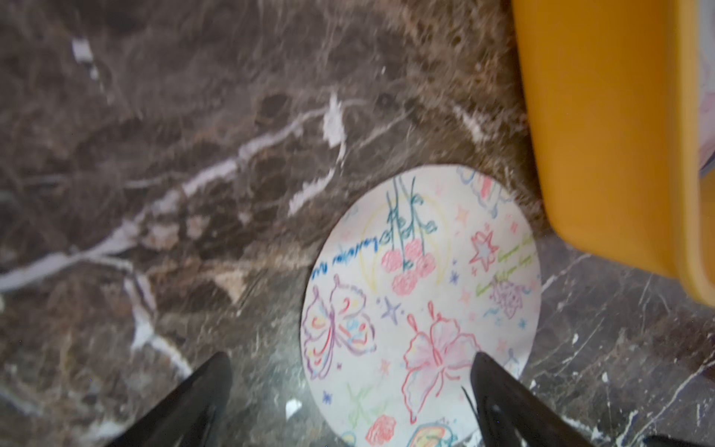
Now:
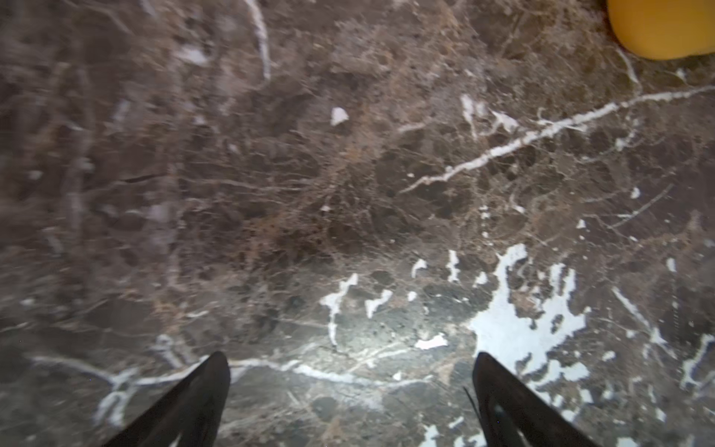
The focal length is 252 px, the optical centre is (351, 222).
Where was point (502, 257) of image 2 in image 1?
[468, 443]
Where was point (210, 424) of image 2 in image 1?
on the gripper
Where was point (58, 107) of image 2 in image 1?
out of view
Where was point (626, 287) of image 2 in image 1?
[571, 411]
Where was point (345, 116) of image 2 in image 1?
[300, 406]
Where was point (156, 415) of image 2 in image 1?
on the gripper
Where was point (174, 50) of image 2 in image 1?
[76, 438]
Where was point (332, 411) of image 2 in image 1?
out of view
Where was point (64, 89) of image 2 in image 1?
out of view
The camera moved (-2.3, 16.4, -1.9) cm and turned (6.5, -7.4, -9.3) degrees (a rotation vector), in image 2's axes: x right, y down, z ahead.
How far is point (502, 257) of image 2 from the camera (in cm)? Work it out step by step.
Same point in image 1: (468, 443)
Lens distortion: small, but non-square pixels can throw off triangulation
Estimated depth ≈ 17.4 cm
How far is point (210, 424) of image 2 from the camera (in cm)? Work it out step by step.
Same point in image 1: it moves with the camera, so can't triangulate
Estimated depth ≈ 8.4 cm
